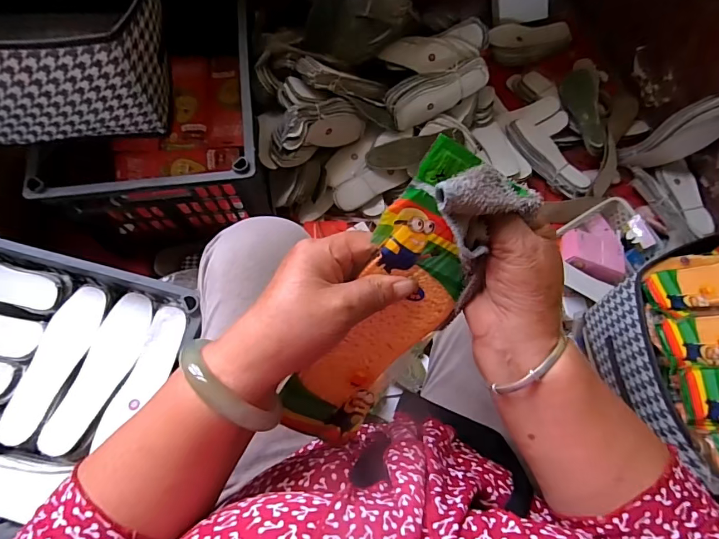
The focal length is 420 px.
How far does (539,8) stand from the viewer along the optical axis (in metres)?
1.14

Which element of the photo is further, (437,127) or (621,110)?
(621,110)

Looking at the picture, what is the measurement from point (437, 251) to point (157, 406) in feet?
0.64

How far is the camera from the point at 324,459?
1.007 ft

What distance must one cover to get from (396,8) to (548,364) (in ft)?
2.99

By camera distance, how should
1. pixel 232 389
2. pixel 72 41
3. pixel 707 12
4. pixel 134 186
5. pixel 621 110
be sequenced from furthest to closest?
pixel 621 110 → pixel 707 12 → pixel 134 186 → pixel 72 41 → pixel 232 389

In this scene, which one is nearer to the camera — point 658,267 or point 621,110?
point 658,267

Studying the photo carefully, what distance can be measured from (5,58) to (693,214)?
1.30 m

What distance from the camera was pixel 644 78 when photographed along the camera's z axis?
3.432 ft

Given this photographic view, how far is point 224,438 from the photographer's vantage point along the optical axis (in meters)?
0.26

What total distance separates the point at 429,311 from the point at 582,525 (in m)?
0.17

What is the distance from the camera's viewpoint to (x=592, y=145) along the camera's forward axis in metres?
0.96

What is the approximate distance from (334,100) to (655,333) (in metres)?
0.69

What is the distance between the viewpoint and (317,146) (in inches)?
34.88

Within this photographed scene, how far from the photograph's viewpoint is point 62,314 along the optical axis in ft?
2.11

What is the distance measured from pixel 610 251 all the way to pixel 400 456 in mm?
704

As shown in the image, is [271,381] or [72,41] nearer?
[271,381]

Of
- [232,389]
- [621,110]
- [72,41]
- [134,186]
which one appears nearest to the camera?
[232,389]

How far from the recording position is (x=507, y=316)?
26.2cm

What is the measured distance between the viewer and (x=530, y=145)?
0.97 m

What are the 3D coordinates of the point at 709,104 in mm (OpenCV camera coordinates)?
(745, -349, 847)

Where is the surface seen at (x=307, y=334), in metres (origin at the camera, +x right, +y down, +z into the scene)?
(-0.028, 0.037, 0.237)

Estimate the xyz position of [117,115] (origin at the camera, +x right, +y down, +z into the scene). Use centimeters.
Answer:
(-35.4, -22.7, 64.0)
